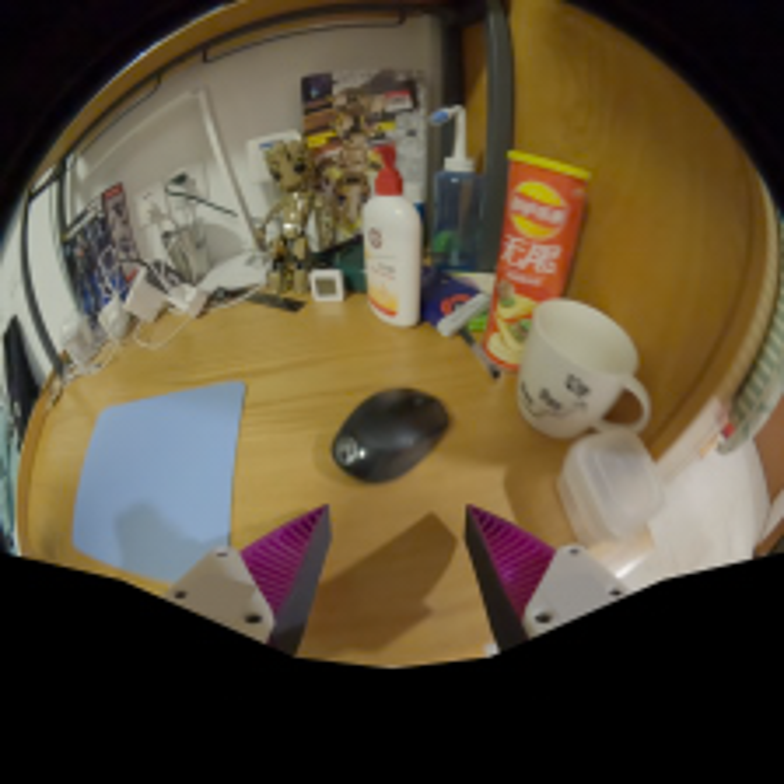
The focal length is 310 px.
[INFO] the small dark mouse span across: 5.7 cm.
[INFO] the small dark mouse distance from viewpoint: 21.6 cm.
